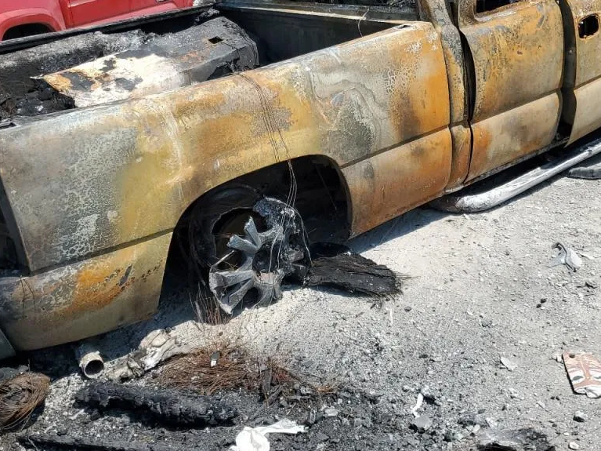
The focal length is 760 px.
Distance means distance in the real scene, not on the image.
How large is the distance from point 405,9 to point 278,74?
104 centimetres

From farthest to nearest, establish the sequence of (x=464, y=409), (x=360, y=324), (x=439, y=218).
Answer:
(x=439, y=218)
(x=360, y=324)
(x=464, y=409)

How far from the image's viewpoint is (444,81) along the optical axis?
387 centimetres

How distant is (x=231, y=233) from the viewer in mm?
3629

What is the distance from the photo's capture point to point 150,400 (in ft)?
10.2

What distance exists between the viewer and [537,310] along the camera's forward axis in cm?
362

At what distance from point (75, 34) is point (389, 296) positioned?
2.64 meters

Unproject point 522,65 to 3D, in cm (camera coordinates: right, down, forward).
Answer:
(124, -89, 417)

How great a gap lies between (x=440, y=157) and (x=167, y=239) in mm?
1564

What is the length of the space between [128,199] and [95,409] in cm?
89

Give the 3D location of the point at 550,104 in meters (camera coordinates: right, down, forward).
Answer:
(1.48, -0.71, 4.44)

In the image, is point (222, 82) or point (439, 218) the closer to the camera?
point (222, 82)

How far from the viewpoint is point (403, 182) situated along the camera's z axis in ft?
12.7

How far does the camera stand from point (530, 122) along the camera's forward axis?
14.3ft

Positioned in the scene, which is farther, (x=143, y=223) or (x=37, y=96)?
(x=37, y=96)

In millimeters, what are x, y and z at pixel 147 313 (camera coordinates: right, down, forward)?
(-658, 375, 3294)

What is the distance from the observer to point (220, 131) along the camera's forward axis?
3195 millimetres

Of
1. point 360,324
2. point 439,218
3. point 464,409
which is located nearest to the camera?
point 464,409

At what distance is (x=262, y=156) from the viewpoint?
334cm

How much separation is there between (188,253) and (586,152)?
269 cm

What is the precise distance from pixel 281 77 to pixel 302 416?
1.45 metres

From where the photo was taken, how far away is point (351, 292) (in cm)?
387
